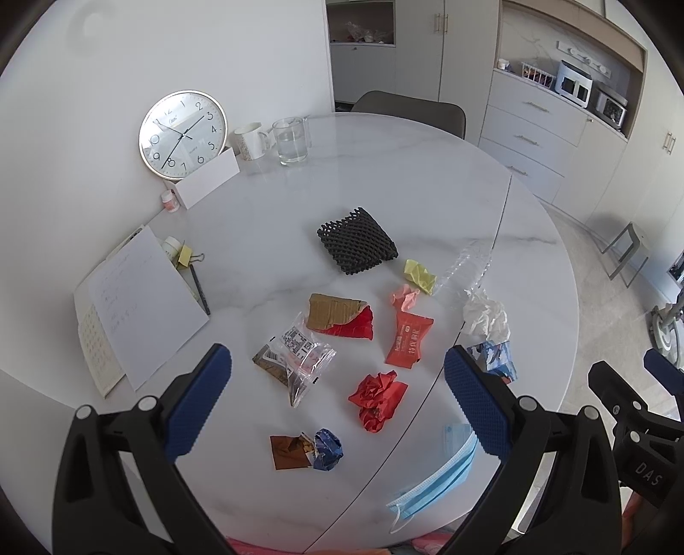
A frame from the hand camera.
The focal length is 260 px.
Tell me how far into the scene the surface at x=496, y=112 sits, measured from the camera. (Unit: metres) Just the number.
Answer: 1.415
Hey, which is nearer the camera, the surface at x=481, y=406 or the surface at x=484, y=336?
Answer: surface at x=481, y=406
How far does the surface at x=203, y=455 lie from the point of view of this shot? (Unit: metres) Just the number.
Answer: 0.281
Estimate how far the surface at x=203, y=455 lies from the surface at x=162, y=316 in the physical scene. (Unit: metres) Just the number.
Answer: 0.256
